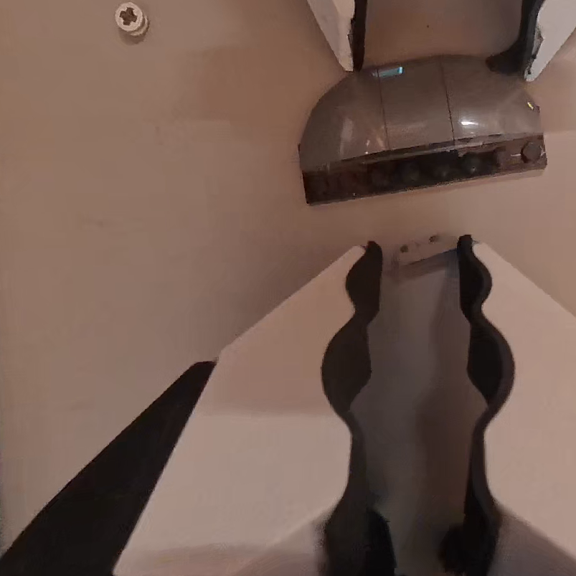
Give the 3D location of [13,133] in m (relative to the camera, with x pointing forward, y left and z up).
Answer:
(0.181, 0.071, 0.042)

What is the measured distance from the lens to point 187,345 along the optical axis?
16.9 centimetres

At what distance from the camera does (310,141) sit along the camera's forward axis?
0.508 ft

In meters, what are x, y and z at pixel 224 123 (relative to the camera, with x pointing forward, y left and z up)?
(0.166, 0.015, 0.045)

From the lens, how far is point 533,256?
0.145 metres

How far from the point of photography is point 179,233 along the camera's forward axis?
16.9cm

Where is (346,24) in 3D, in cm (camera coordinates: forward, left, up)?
(13.4, -1.5, 6.0)

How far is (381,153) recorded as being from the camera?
0.148m

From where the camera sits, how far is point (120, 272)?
17.3cm

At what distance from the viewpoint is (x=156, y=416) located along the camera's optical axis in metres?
0.089

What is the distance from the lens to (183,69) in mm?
169

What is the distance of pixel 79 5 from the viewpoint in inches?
6.92
